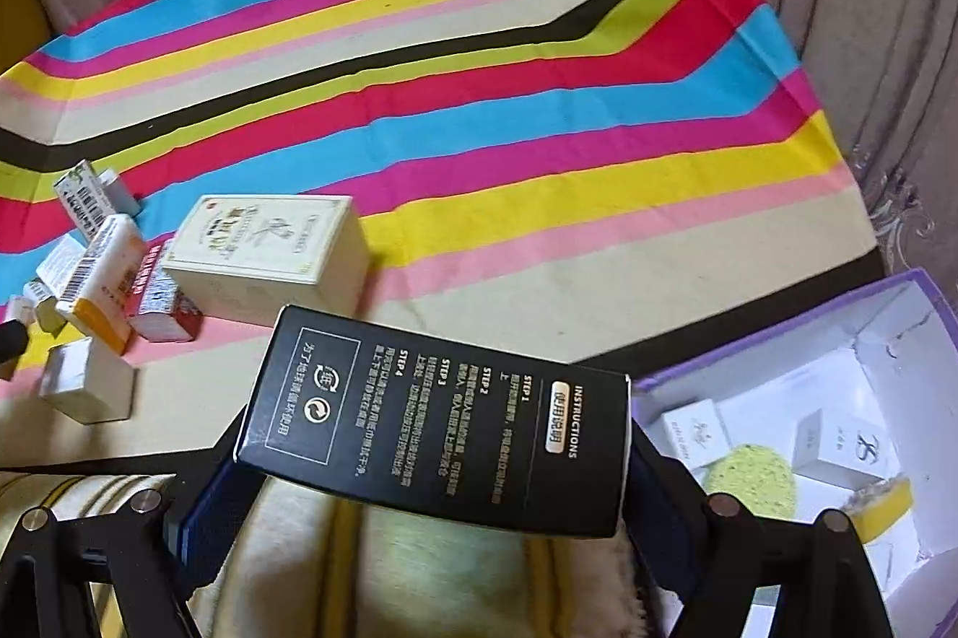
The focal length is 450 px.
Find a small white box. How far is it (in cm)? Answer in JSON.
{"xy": [246, 255], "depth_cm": 18.7}
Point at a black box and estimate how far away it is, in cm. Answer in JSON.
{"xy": [375, 414], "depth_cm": 8.6}
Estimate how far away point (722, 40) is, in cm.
29.4
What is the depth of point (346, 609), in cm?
10.3
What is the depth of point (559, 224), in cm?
24.2
